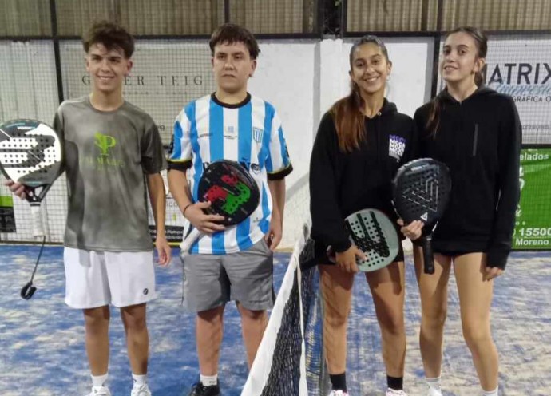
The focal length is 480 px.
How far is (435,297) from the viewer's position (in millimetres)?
2213

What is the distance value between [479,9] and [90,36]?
4223mm

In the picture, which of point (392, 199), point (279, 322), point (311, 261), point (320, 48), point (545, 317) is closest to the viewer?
point (279, 322)

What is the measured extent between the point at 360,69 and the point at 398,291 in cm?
102

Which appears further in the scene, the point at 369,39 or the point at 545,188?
the point at 545,188

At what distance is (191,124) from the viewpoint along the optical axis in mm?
2182

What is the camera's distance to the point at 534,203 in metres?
5.25

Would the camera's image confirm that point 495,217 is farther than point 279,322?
Yes

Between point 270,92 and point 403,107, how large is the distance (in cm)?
142

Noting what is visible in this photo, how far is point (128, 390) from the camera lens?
267 cm

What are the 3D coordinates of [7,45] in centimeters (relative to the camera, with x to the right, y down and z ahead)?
(-292, -167, 523)

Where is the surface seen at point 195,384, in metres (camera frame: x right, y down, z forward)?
(-0.45, 1.05, 2.69)

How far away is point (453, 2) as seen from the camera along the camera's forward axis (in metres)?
4.92

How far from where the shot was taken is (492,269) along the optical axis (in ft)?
6.76

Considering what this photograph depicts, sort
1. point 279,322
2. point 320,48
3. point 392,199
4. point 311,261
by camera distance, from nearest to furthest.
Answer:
point 279,322 → point 392,199 → point 311,261 → point 320,48

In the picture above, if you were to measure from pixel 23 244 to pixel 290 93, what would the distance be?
11.6 feet

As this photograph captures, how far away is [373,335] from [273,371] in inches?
77.5

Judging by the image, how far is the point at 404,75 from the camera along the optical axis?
195 inches

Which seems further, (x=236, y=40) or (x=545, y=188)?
(x=545, y=188)

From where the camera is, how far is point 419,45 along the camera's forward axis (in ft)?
16.0

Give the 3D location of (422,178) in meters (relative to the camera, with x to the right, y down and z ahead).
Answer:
(0.61, -0.08, 1.99)

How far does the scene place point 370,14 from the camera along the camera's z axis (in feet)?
16.3

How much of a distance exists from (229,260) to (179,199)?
37 cm
